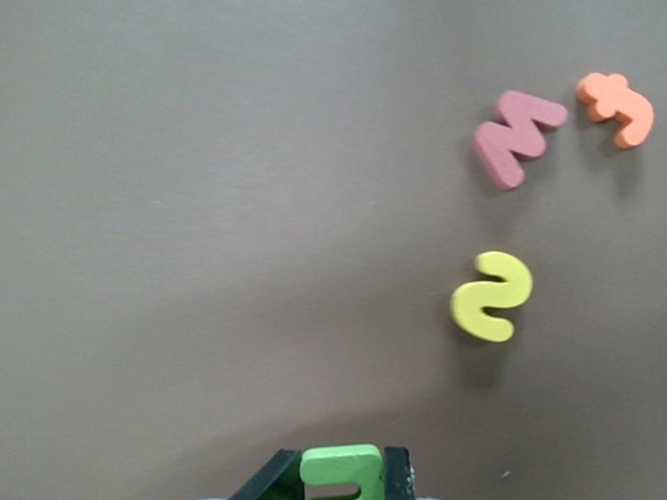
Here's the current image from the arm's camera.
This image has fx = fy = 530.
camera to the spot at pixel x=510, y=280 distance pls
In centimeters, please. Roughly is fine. 19
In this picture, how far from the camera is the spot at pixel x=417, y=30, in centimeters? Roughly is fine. 19
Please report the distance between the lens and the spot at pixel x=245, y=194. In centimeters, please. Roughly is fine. 19
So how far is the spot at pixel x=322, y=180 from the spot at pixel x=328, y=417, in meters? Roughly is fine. 0.09
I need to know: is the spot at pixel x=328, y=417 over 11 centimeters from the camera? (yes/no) yes
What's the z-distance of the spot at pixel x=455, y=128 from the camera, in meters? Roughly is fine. 0.19
